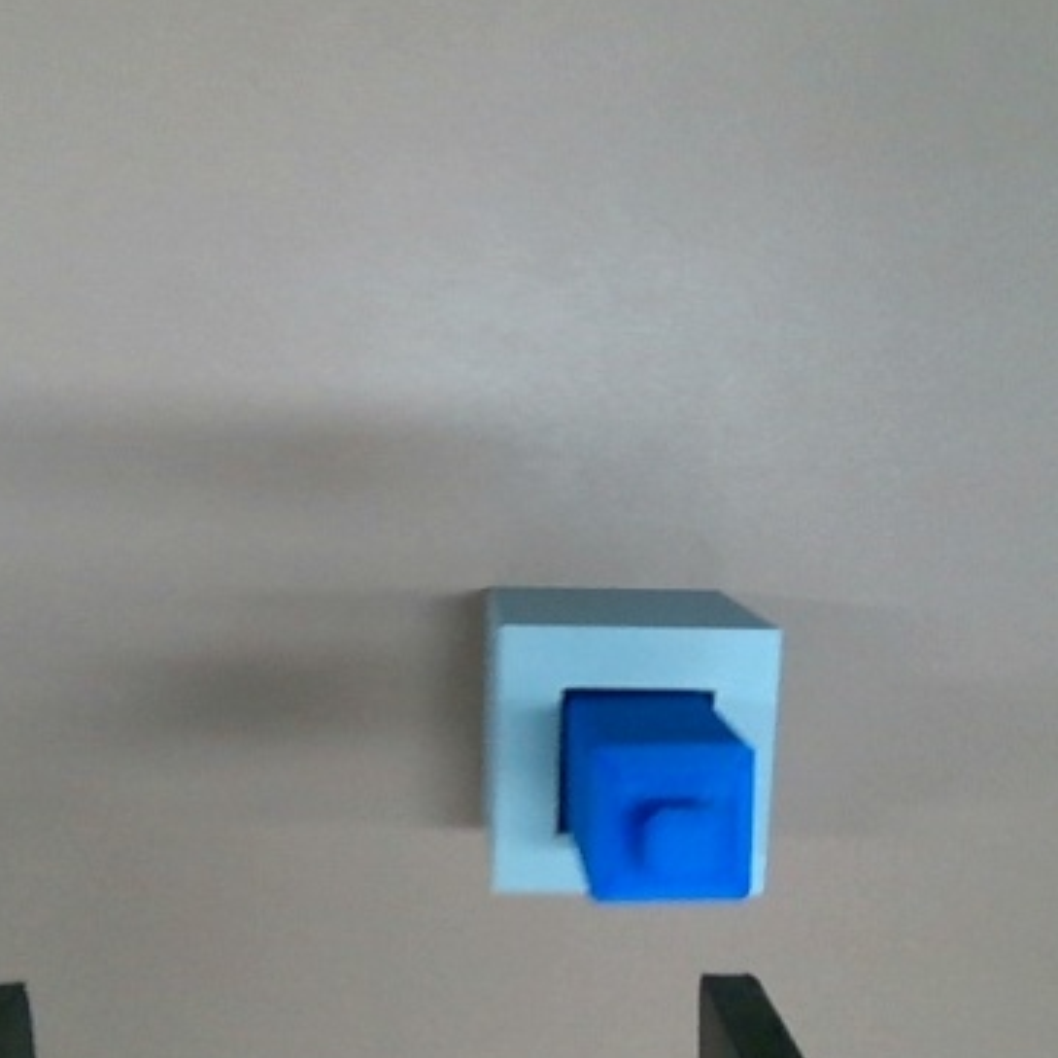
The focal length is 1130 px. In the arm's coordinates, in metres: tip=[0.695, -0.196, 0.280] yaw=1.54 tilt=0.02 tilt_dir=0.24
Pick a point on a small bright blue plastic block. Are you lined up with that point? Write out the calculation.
Small bright blue plastic block: at (657, 773)
Spot straight below the gripper: (421, 611)
Error right in the picture ≈ 0.068 m
Error up in the picture ≈ -0.024 m
Picture right, in the arm's axes = (cos(yaw), sin(yaw)) = (cos(1.54), sin(1.54)) = (0.031, 1.000)
Picture up, in the arm's axes = (-sin(yaw), cos(yaw)) = (-1.000, 0.031)
Move = error right · picture right + error up · picture up = 0.068 · (0.031, 1.000) + (-0.024) · (-1.000, 0.031) = (0.026, 0.067) m
Target = tip + move = (0.695, -0.196) + (0.026, 0.067) = (0.721, -0.129) m
Length of the move = √(0.026² + 0.067²) = 0.072 m
Lined up (within 0.02 m)? 0.072 ≥ 0.02, so no
